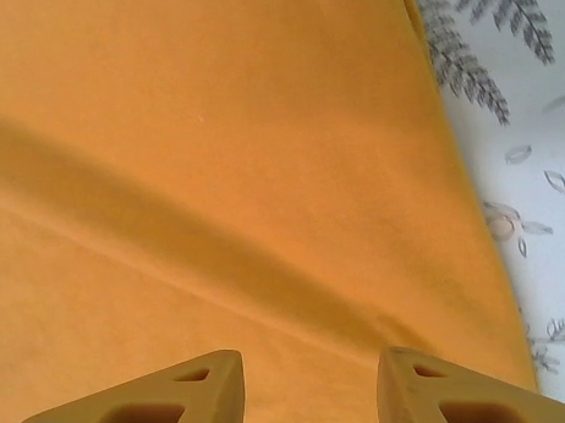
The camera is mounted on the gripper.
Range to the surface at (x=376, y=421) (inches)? 6.8 in
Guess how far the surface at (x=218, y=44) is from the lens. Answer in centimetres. 14.9 cm
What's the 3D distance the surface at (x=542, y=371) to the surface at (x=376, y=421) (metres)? 0.061 m
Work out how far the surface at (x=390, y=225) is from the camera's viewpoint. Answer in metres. 0.146 m
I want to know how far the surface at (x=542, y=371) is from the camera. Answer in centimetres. 14.4 cm
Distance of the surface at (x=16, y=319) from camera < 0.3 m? yes
